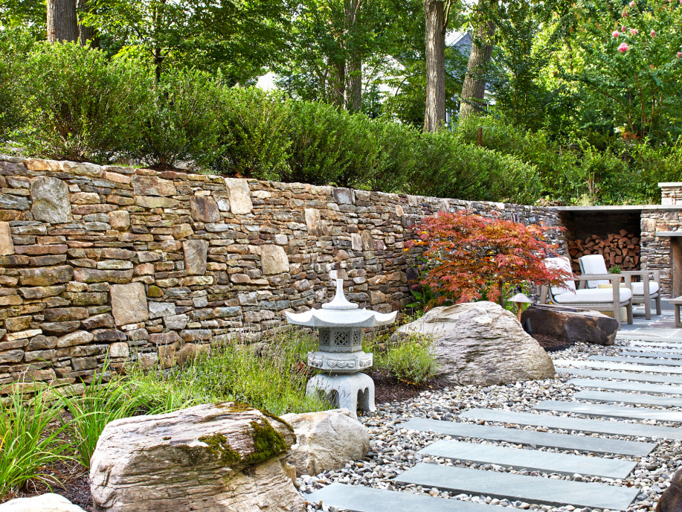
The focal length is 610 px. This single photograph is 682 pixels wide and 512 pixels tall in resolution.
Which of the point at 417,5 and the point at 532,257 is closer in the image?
the point at 532,257

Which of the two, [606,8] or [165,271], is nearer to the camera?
[165,271]

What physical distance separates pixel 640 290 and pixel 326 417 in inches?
352

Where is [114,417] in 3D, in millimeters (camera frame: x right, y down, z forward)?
(-1269, 904, 3419)

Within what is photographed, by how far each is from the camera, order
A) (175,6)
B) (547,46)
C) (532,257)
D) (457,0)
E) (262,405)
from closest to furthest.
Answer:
(262,405) → (532,257) → (175,6) → (457,0) → (547,46)

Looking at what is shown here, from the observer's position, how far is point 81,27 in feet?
33.5

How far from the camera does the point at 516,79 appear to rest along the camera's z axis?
54.8 ft

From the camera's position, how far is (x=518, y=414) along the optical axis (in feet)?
15.6

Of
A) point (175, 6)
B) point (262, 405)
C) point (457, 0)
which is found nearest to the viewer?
point (262, 405)

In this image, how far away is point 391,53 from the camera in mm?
15821

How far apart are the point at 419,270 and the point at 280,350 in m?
3.24

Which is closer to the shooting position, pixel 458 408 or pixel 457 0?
pixel 458 408

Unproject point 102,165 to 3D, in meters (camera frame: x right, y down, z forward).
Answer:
(-1.85, -0.70, 4.71)

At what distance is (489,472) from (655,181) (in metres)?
12.6

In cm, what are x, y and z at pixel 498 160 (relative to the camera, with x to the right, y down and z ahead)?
(296, -180, 1145)

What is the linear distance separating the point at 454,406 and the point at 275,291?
2.04 meters

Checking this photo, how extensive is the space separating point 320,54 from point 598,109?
304 inches

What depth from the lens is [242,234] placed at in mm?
5656

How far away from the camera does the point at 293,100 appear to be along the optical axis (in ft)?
23.3

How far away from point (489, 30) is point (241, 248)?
12.5 metres

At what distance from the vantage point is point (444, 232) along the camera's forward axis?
7.78 m

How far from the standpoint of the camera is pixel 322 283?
21.7 feet

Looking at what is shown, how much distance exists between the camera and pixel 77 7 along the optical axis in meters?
9.93
